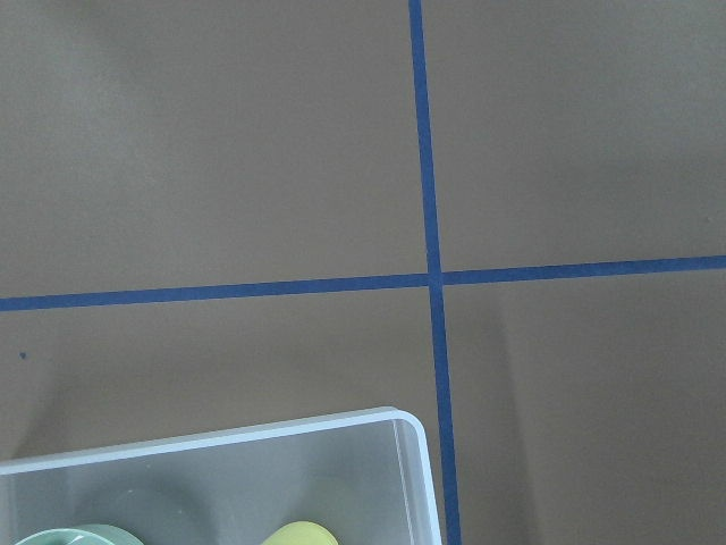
| pixel <690, 402> range from camera (cm) | 37.5 |
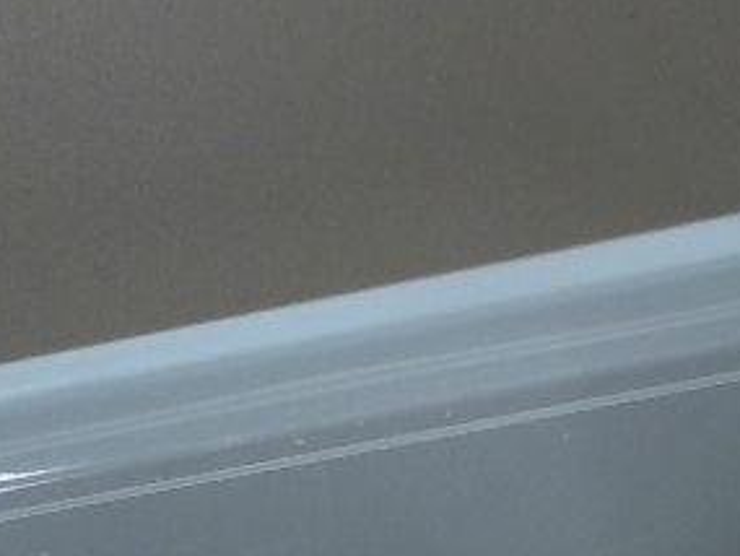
| pixel <481, 170> range from camera (cm) | 24.3 |
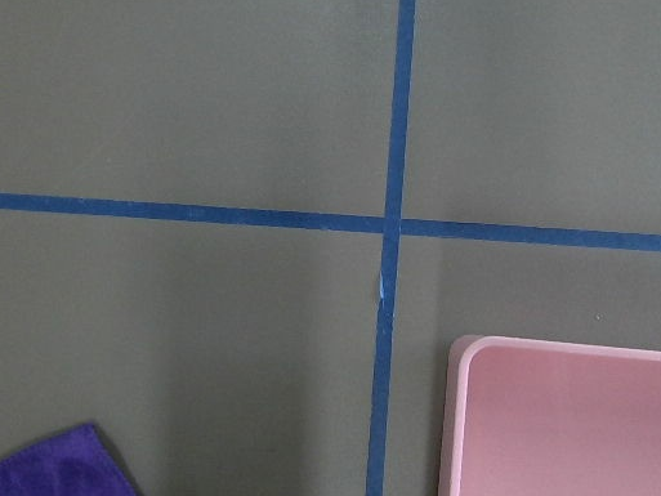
| pixel <72, 171> range from camera (cm) | 38.0 |
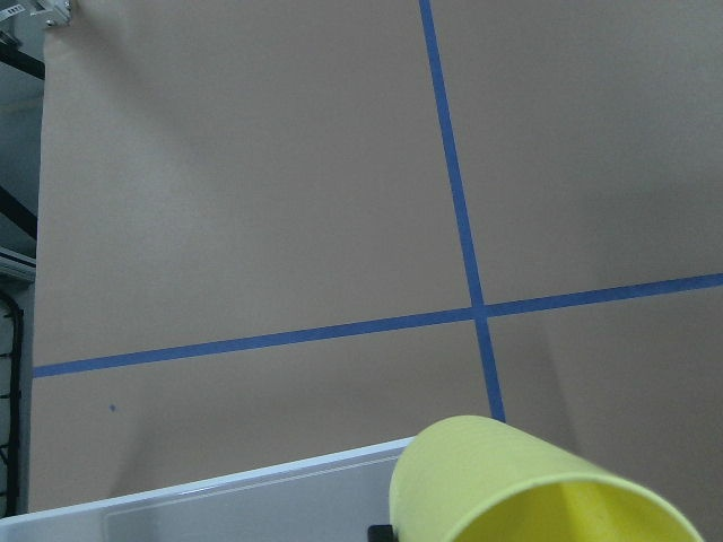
| pixel <468, 153> range from camera (cm) | 44.9 |
